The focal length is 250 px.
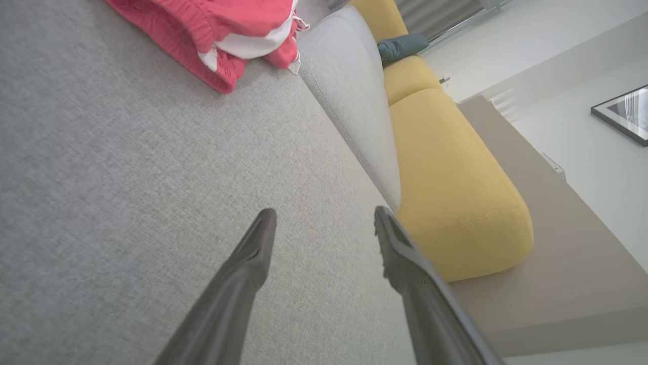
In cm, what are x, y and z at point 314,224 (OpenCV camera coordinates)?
(-0.9, 3.2, 25.4)

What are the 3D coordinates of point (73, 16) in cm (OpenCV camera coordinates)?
(-14.9, -10.5, 13.5)

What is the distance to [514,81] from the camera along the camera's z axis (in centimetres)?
165.0

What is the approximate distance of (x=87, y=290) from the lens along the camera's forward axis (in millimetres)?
107

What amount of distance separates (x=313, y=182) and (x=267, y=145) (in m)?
0.07

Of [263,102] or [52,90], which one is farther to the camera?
[263,102]

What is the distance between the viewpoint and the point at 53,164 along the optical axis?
0.11 m

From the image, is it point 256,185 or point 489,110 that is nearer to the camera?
point 256,185

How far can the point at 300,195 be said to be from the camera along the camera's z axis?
253mm

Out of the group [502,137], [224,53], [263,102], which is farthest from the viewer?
[502,137]

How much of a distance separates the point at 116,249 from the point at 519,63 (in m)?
2.40

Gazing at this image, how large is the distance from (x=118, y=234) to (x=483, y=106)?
6.475 feet

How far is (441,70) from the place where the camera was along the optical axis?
2.36 metres

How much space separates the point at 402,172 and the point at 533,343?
2.413 ft

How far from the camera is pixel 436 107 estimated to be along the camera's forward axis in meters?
1.30

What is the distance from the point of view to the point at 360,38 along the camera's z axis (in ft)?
4.65

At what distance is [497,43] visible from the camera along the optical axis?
83.22 inches

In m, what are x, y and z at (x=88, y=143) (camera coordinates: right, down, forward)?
(-0.122, -0.026, 0.123)

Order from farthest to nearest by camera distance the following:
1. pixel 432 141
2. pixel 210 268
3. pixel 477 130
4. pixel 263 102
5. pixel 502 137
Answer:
pixel 477 130 > pixel 502 137 > pixel 432 141 > pixel 263 102 > pixel 210 268

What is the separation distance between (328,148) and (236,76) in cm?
17.7

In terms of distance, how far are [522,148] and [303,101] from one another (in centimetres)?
130.9

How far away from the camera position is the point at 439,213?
30.99 inches

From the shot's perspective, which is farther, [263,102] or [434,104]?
[434,104]
